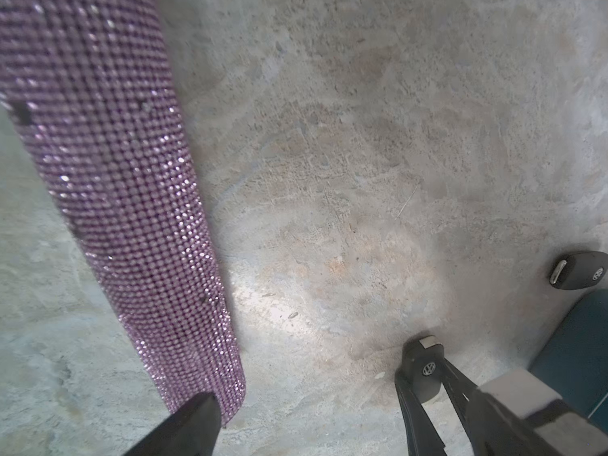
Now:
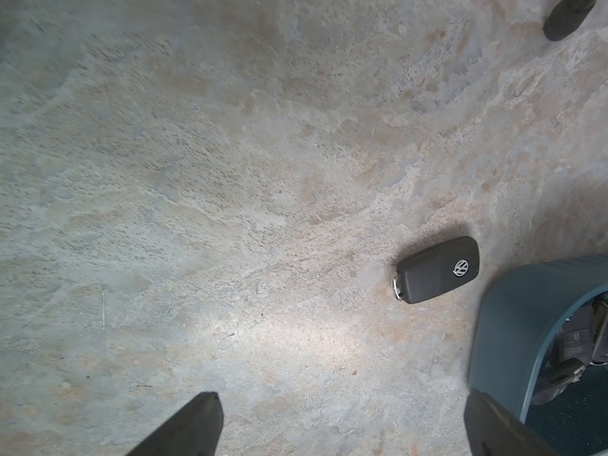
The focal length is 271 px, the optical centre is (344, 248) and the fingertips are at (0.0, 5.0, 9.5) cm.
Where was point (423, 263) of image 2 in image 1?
[586, 261]
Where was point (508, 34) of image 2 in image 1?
out of view
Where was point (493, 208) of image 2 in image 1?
out of view
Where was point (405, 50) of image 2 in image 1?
out of view
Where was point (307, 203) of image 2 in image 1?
[554, 181]
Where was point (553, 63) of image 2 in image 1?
out of view
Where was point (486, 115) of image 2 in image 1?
out of view
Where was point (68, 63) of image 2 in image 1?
out of view
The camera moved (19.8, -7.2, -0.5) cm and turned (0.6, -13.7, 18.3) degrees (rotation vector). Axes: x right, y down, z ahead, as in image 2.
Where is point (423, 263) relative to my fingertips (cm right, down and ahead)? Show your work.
Match in image 1: (586, 261)
Lens distortion: small
With the camera's turn undone = (586, 261) rotated by (-0.6, 13.7, -18.3) degrees = (725, 155)
Disparity in x = 725 - 423 = 302 px
Pixels from centre = 725 - 344 = 381 px
Depth = (focal length × move right - pixels from centre × move ahead) / disparity = (271 × 19.8 - 381 × (-0.5)) / 302 = (5365.8 - (-190.5)) / 302 = 5556.3 / 302 = 18.4 cm
Right of the camera = (x - centre x) × depth / focal length = (423 - 344) × 18.4 / 271 = 5.4 cm
Down from the camera = (y - centre y) × depth / focal length = (263 - 248) × 18.4 / 271 = 1.0 cm
Offset = (right, down, depth) - fingertips = (5.4, 1.0, 18.4) - (0.0, 5.0, 9.5) = (5.4, -4.0, 8.9) cm
Between the fingers? no
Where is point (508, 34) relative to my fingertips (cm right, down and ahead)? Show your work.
Match in image 1: out of view, so can't triangulate
Depth by eye ≈ 17.0 cm
Right of the camera ≈ 10.3 cm
Down from the camera ≈ -12.6 cm
Offset = (right, down, depth) - fingertips = (10.3, -12.6, 17.0) - (0.0, 5.0, 9.5) = (10.3, -17.6, 7.5) cm
Between the fingers? no
